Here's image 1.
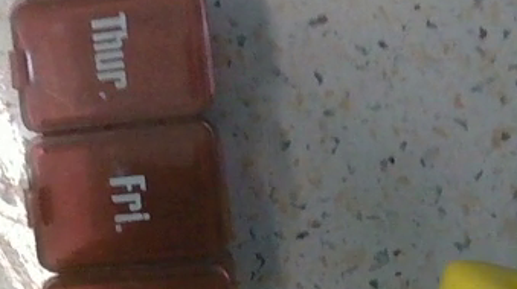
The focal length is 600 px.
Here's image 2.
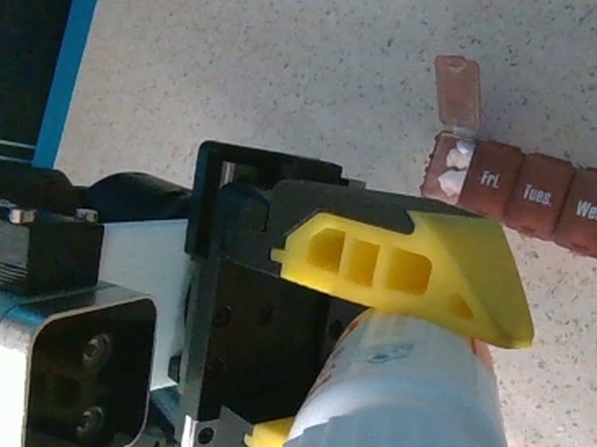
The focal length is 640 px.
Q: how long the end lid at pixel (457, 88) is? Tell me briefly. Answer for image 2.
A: It's 41 millimetres long.
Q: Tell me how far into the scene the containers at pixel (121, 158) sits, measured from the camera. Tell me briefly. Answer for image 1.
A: It's 121 millimetres away.
